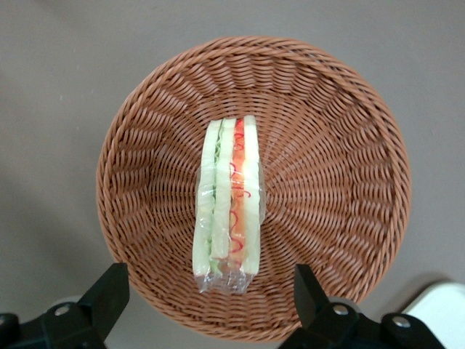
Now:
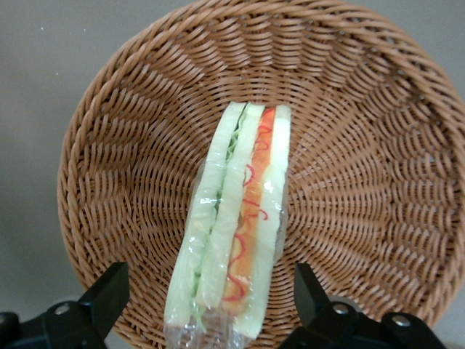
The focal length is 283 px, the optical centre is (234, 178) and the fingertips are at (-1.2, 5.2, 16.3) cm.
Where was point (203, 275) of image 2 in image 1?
[213, 239]
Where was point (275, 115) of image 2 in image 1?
[244, 124]
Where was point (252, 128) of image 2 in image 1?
[229, 136]
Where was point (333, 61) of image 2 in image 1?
[278, 76]
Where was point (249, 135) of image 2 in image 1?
[228, 142]
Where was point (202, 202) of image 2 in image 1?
[203, 194]
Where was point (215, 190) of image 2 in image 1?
[211, 185]
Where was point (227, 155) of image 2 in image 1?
[214, 159]
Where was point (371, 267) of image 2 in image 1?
[348, 223]
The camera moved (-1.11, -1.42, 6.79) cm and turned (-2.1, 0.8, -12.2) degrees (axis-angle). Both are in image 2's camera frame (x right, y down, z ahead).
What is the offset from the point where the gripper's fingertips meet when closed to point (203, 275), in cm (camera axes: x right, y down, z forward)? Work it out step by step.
In image 1: (213, 239)
Lens distortion: small
With the camera's turn undone = (213, 239) rotated by (2.1, -0.8, 12.2) degrees = (198, 222)
Parallax in y = 222 - 275 = -53 px
Pixels from centre = 222 - 178 = 44 px
Depth = (focal length × move down - pixels from centre × move ahead) / parallax = (283 × (-1.42) - 44 × 6.79) / (-53) = (-401.86 - 298.76) / (-53) = -700.62 / (-53) = 13.2 cm
Right of the camera = (x - centre x) × depth / focal length = (203 - 234) × 13.2 / 283 = -1.4 cm
Down from the camera = (y - centre y) × depth / focal length = (275 - 178) × 13.2 / 283 = 4.5 cm
Offset = (right, down, depth) - fingertips = (-1.4, 4.5, 13.2) - (-1.2, 5.2, 16.3) = (-0.2, -0.7, -3.1) cm
If I closed now, would that point be between the fingertips? maybe
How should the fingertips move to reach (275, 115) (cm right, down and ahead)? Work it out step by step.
In image 1: (244, 124)
Lens distortion: small
With the camera's turn undone = (244, 124) rotated by (2.1, -0.8, 12.2) degrees = (253, 116)
Parallax in x = 253 - 275 = -22 px
Pixels from centre = 253 - 234 = 19 px
Depth = (focal length × move right - pixels from centre × move ahead) / parallax = (283 × (-1.11) - 19 × 6.79) / (-22) = (-314.13 - 129.01) / (-22) = -443.14 / (-22) = 20.1 cm
Right of the camera = (x - centre x) × depth / focal length = (275 - 234) × 20.1 / 283 = 2.9 cm
Down from the camera = (y - centre y) × depth / focal length = (115 - 178) × 20.1 / 283 = -4.5 cm
Offset = (right, down, depth) - fingertips = (2.9, -4.5, 20.1) - (-1.2, 5.2, 16.3) = (4.1, -9.7, 3.8) cm
If I closed now, would that point be between the fingertips? no
